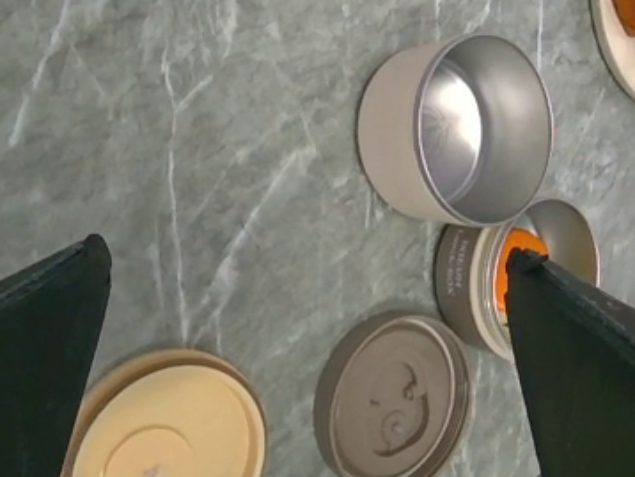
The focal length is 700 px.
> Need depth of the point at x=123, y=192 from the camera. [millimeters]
356 millimeters.
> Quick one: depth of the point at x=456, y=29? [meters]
0.470 meters.
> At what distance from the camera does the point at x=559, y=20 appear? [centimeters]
52.8 centimeters.
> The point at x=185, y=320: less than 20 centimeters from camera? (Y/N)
N.
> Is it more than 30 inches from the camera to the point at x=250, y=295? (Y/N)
N.
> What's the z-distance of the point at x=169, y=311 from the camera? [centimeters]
37.6 centimeters.
